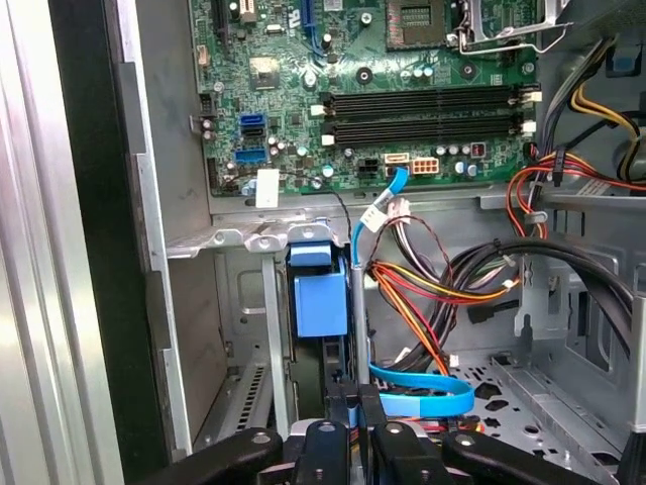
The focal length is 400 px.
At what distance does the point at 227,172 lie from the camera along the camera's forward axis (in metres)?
0.295

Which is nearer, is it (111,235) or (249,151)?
(111,235)

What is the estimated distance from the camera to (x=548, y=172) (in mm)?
284

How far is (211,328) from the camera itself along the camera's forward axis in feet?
0.957

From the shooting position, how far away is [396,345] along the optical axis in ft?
1.091

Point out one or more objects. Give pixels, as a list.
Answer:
- light blue ribbon cable (444, 406)

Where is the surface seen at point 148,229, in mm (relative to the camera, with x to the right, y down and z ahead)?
(-66, -7, 152)

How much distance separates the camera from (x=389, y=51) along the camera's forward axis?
0.285m

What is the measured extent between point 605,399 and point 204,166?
307 mm

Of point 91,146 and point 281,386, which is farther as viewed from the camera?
point 281,386

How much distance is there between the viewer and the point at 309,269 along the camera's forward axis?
0.544ft

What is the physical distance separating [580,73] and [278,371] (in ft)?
0.931

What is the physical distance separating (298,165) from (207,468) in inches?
9.09

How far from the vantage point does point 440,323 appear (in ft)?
0.860

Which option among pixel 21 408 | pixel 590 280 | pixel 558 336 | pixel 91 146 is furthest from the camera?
pixel 21 408

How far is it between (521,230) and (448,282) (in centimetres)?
6.9

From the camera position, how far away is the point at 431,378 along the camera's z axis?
8.22 inches

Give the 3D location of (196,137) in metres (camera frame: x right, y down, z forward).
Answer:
(-0.090, -0.078, 0.284)
